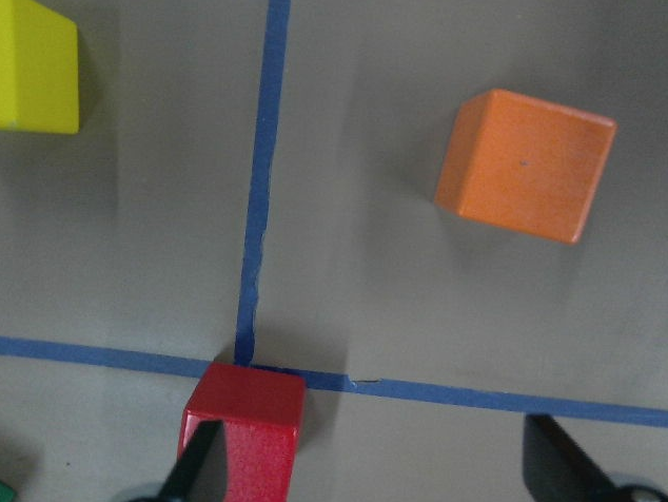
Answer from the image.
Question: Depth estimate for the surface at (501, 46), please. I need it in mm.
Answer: 222

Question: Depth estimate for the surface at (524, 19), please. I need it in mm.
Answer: 220

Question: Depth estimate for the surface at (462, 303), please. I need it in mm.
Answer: 244

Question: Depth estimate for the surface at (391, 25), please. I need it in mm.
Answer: 221

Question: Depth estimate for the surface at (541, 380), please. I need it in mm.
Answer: 251

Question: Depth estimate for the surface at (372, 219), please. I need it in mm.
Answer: 237

